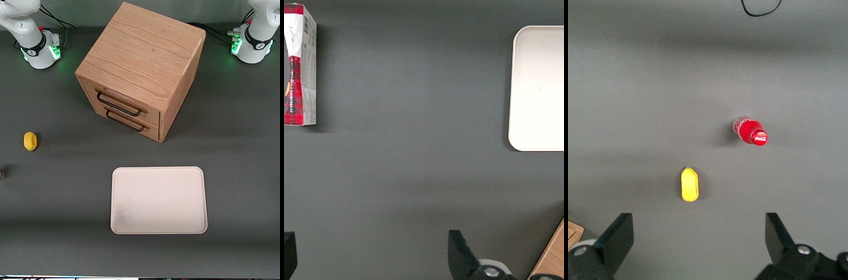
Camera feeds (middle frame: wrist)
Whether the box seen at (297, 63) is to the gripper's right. no
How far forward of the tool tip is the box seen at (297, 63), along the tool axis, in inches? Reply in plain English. The forward offset of the box seen at (297, 63) from the gripper's fingertips along the approach axis is 12.9 in.
